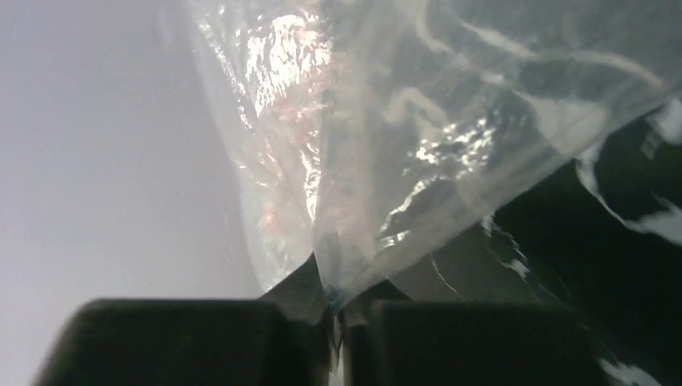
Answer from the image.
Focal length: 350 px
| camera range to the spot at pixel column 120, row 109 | 9.5 inches. |
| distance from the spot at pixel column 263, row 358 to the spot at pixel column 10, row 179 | 12.4 inches. |
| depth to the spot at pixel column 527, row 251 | 4.1 inches. |
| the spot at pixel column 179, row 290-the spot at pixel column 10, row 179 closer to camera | The spot at pixel column 10, row 179. |
